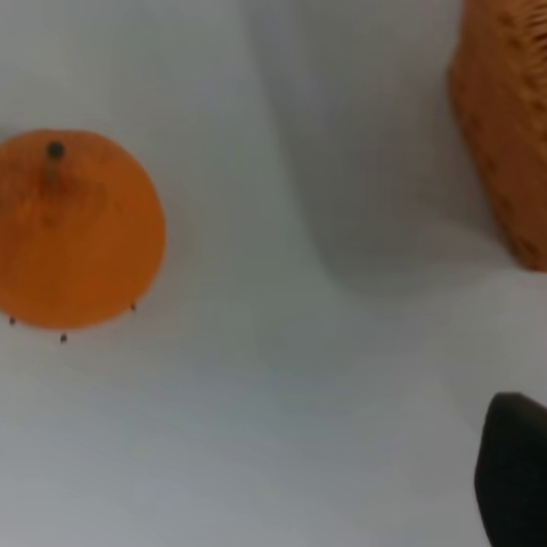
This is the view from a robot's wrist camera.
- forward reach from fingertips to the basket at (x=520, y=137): 0.154 metres
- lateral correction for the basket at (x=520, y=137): Right
